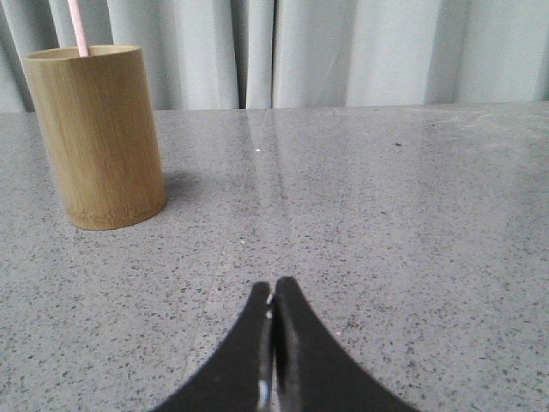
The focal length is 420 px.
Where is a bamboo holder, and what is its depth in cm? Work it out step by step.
Position in the image: (92, 100)
Opposite edges: (83, 57), (114, 228)
Span in pixels = √((114 − 83)² + (228 − 57)²) = 174 px
Actual span ≈ 12.5 cm
Depth = focal length × actual span / span in pixels = 420 × 12.5 / 174 = 30.2 cm
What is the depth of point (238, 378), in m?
0.069
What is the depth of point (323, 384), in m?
0.067
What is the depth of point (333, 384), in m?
0.066
